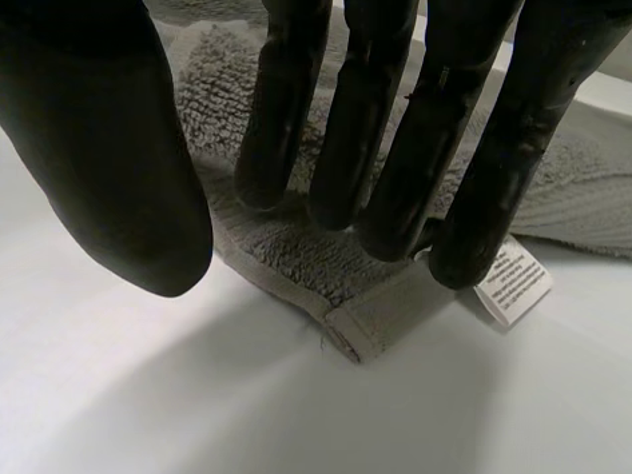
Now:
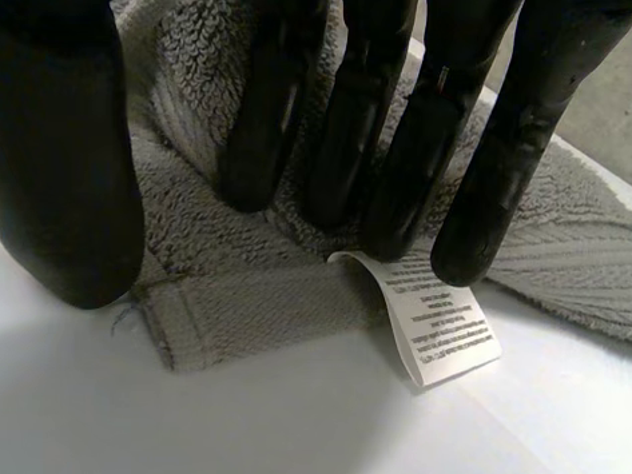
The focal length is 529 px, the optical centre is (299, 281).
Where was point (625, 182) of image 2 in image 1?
out of view
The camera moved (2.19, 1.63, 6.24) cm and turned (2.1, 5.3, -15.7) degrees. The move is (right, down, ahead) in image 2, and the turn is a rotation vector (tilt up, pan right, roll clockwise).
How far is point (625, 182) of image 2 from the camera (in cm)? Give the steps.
Same point in image 1: out of view, so can't triangulate
Depth ≈ 56.2 cm
